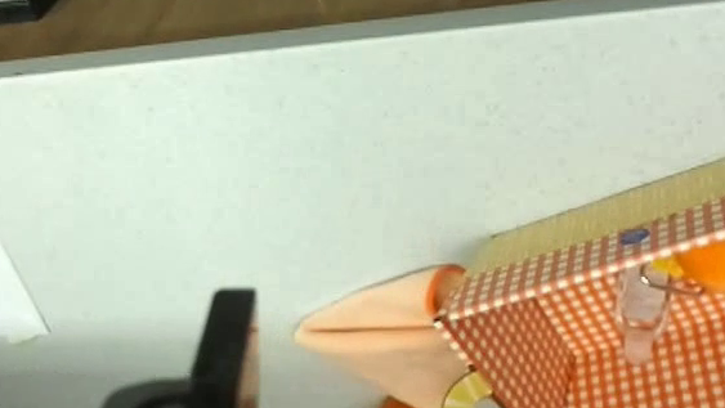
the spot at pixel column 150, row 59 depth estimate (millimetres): 668
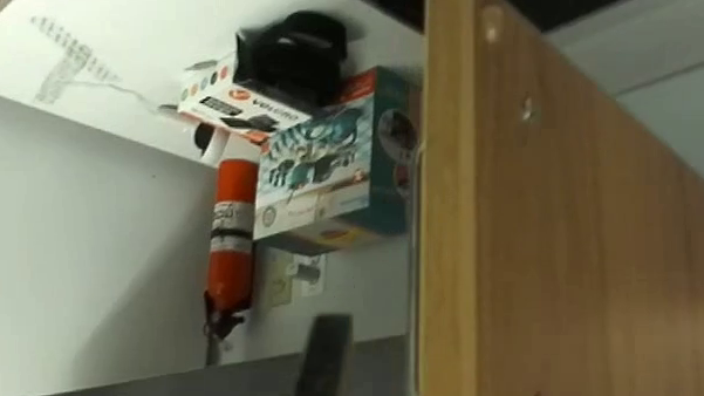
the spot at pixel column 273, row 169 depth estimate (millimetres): 1528
